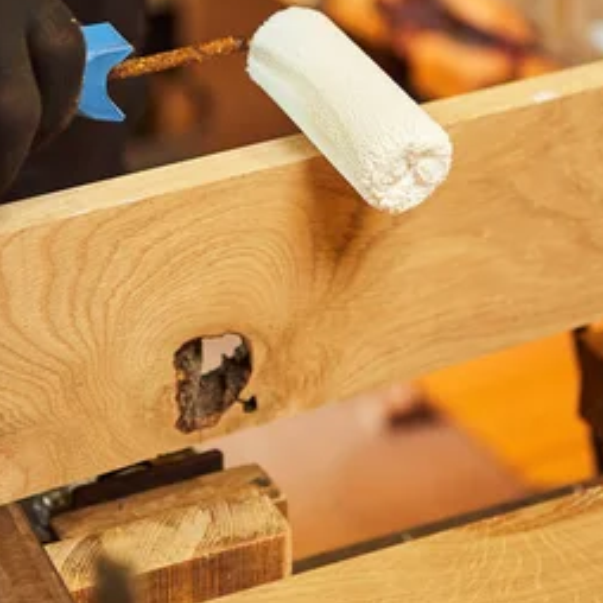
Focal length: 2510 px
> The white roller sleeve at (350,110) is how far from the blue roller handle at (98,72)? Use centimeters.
9.0 cm
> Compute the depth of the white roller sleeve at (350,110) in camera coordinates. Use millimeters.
855 mm
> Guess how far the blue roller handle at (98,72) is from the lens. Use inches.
34.5 in
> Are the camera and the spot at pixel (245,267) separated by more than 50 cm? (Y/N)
Y
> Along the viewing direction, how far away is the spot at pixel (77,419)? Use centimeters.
88.6 cm
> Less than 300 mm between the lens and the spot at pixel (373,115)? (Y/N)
N
